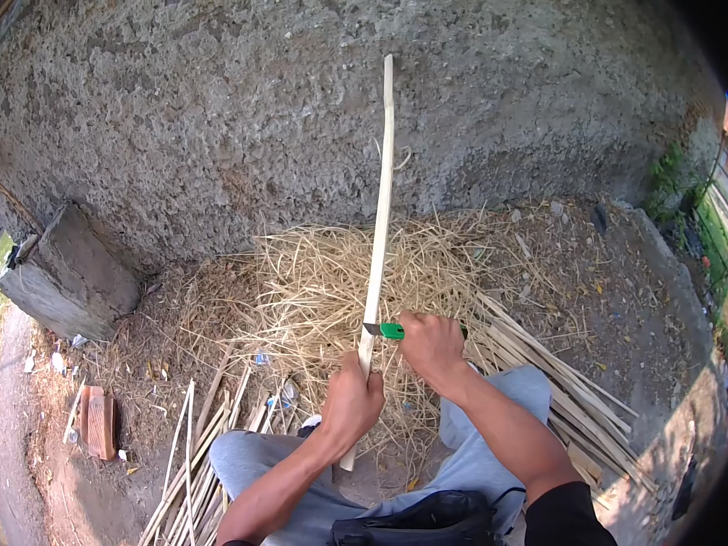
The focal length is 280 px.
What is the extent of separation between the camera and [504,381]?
1.266ft

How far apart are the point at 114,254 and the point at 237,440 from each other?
3.449 ft

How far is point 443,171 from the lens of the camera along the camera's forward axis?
3.144 feet

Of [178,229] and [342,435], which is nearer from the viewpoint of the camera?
[342,435]

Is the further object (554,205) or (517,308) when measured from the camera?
(554,205)

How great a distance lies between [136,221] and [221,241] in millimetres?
362

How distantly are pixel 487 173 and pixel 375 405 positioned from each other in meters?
0.999

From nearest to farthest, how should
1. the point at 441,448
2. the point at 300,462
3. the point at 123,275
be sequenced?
the point at 300,462, the point at 441,448, the point at 123,275

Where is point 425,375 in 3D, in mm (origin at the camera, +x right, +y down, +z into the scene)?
(86, 139, 360)

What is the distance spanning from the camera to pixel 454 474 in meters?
0.368

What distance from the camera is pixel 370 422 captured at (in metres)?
0.307

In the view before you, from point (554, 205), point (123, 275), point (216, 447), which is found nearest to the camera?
point (216, 447)

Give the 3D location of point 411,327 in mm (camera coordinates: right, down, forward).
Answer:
(62, 70, 358)

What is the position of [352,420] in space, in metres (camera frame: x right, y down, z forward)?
(-0.010, 0.173, 0.299)

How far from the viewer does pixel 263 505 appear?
0.250m

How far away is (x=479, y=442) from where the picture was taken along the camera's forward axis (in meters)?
0.371

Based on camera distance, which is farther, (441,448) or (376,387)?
(441,448)

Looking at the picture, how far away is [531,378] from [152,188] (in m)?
1.122

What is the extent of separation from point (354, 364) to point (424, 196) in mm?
849

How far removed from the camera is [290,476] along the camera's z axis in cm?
27.2

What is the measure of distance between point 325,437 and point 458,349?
0.691 feet

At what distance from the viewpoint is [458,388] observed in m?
0.342

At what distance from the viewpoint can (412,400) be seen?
2.511 feet
